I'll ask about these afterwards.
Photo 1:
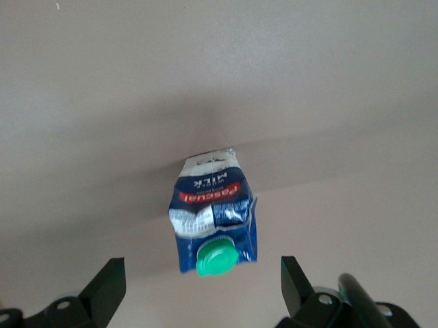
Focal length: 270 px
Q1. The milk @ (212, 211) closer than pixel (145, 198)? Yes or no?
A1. yes

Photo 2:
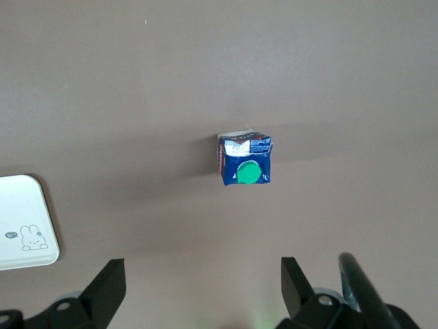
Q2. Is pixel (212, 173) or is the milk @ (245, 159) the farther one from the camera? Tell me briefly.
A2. Comparing pixel (212, 173) with the milk @ (245, 159), the object at greater depth is pixel (212, 173).

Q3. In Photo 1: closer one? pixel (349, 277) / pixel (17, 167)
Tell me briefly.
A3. Of pixel (17, 167) and pixel (349, 277), the one nearer the lens is pixel (349, 277).

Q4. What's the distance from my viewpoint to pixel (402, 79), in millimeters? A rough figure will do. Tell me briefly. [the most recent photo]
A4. Seen from the camera, pixel (402, 79) lies at a depth of 526 mm.

